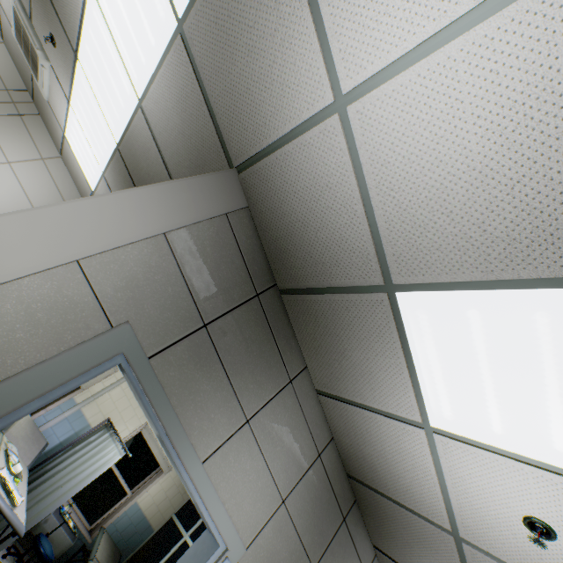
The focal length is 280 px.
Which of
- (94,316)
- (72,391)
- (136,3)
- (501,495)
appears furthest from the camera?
(72,391)

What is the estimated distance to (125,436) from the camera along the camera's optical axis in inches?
235

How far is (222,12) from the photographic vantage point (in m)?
1.64

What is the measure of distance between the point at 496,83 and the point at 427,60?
0.88 ft

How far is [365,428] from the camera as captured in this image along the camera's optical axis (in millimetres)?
2301

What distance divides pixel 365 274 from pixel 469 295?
1.76 feet

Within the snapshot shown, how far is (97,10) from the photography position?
254cm

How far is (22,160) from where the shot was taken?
16.8 ft

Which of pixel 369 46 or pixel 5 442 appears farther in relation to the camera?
pixel 5 442

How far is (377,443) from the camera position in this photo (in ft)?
7.45

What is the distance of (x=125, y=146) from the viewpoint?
3.28 m

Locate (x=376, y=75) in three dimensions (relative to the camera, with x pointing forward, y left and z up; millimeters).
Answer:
(1242, -421, 910)

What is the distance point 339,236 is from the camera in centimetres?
171

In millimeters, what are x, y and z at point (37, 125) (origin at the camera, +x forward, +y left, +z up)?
(5270, 4570, 2923)

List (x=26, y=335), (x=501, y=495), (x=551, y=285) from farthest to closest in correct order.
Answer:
1. (x=501, y=495)
2. (x=26, y=335)
3. (x=551, y=285)

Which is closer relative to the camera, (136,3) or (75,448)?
(136,3)

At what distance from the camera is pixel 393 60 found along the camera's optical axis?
1.17 metres

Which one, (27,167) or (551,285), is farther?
(27,167)

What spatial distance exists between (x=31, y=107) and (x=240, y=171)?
19.2ft

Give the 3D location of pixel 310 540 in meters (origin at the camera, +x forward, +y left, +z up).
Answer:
(2.47, -0.26, -2.28)

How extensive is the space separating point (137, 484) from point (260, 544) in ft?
18.6

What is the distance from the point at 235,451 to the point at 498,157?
2269 mm

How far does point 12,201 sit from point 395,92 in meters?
6.51
